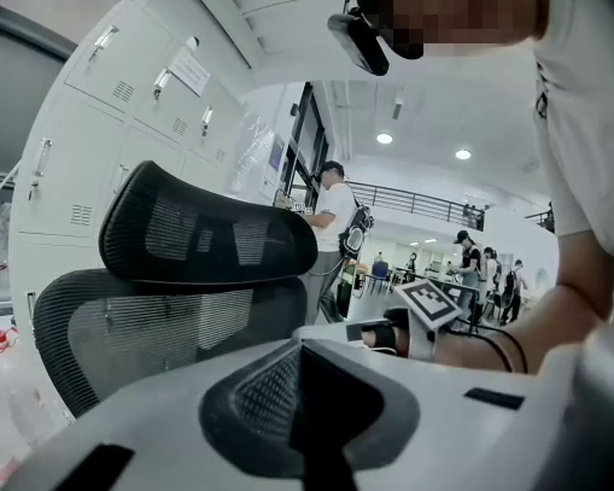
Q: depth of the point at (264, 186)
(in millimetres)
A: 2181 millimetres
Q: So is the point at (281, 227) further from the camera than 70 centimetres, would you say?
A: no
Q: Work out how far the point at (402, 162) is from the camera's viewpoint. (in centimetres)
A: 591.4 centimetres
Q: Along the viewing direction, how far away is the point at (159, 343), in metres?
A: 0.188 metres
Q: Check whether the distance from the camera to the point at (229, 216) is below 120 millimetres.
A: no
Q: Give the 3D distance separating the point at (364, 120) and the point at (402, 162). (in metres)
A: 2.196 metres
